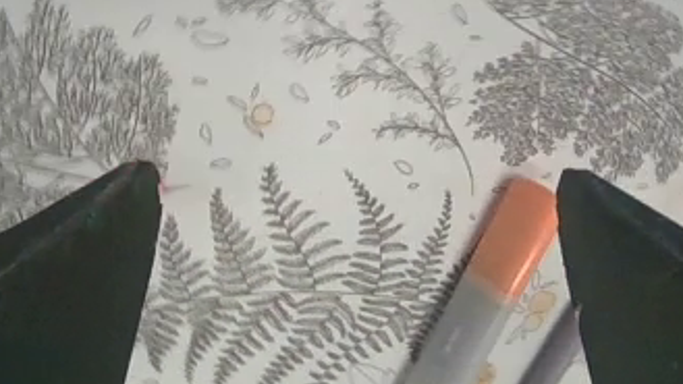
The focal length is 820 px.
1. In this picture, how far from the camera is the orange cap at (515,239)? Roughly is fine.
31 cm
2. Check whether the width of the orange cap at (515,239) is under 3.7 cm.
yes
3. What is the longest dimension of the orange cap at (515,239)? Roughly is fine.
4 cm
